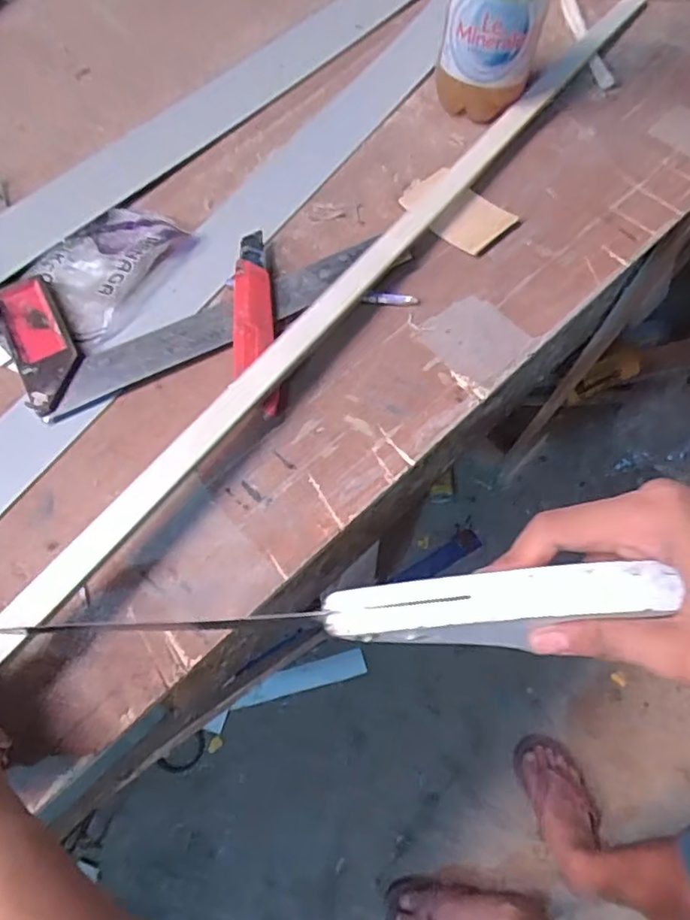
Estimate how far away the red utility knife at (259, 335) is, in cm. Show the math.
Edge pixels: (252, 232), (265, 415)
Real size parallel to the image plane ≈ 13.7 cm
Size in pixels = √((265 − 252)² + (415 − 232)²) = 183 px
Focal length ≈ 600 px
Distance = focal length × real size ÷ size in pixels = 600 × 13.7 ÷ 183 = 44.9 cm
